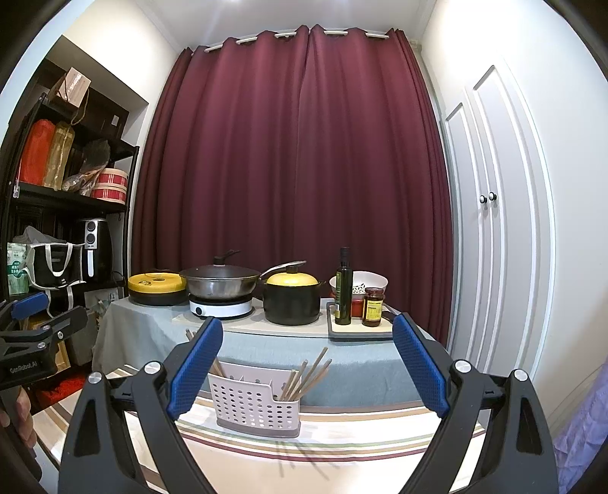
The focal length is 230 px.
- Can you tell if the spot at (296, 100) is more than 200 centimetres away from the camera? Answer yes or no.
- no
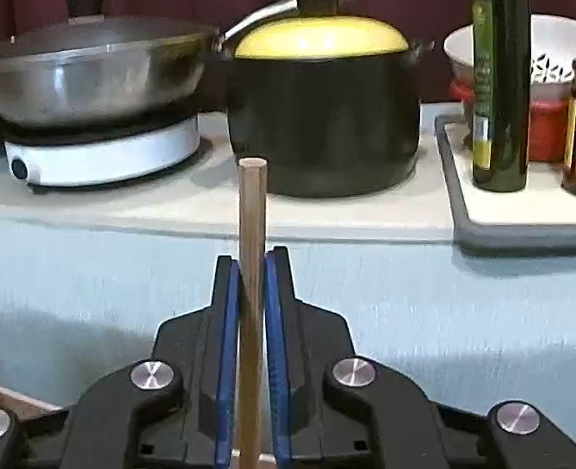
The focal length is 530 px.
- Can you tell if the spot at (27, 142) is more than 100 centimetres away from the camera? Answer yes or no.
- no
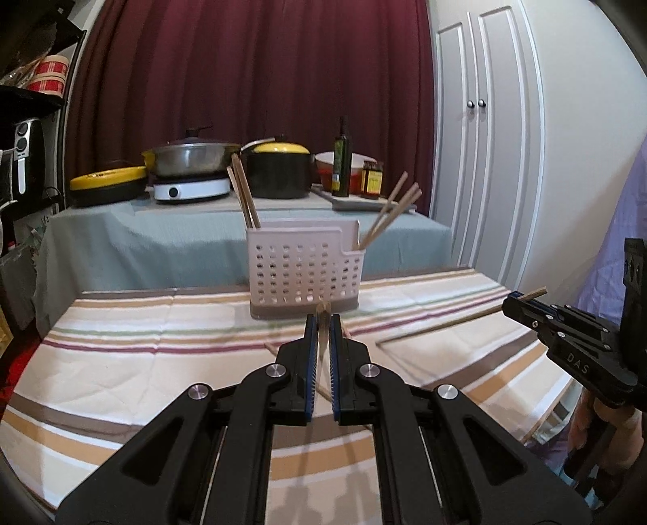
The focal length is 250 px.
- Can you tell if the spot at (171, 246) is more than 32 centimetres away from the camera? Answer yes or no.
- yes
